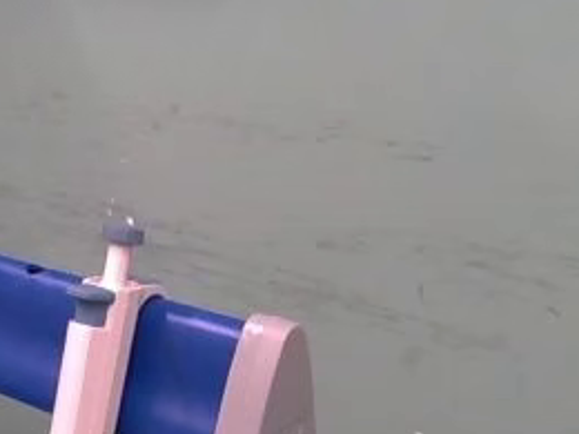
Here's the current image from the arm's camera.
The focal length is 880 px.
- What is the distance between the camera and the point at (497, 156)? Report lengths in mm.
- About 687 mm
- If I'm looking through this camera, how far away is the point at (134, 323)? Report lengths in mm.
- About 389 mm
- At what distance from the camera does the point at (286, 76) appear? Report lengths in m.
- About 0.758 m
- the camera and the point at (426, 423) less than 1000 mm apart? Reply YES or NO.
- YES
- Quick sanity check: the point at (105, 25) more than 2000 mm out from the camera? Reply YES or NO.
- NO
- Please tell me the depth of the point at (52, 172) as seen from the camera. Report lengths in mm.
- About 899 mm
